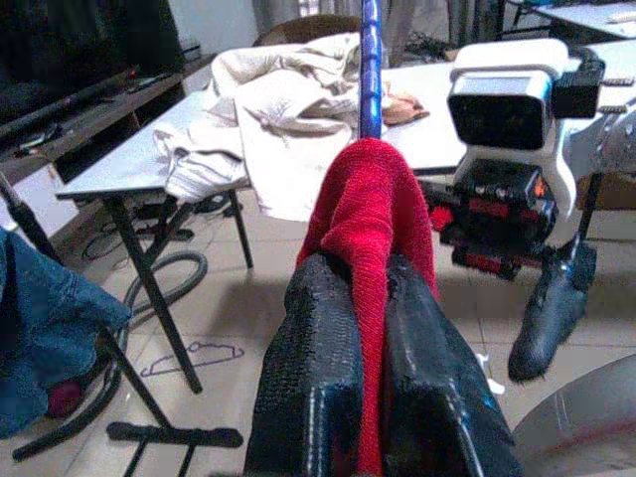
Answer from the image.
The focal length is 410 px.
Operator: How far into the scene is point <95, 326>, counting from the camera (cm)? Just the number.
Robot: 63.3
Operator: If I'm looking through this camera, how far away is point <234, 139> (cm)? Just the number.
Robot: 70.2
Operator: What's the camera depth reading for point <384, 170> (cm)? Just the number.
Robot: 8.5
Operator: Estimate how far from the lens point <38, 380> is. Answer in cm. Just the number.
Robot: 59.4
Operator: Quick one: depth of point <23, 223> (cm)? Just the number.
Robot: 66.5
